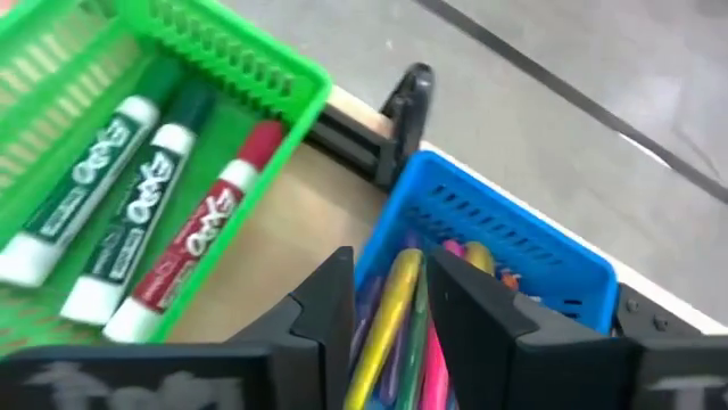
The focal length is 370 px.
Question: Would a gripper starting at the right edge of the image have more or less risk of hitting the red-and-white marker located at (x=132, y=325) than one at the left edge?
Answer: less

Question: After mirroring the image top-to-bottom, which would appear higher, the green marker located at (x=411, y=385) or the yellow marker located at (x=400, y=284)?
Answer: the green marker

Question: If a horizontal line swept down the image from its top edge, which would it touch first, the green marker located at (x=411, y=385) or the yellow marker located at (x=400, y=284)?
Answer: the yellow marker

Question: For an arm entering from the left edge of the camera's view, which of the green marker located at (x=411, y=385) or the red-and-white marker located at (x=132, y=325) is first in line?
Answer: the red-and-white marker

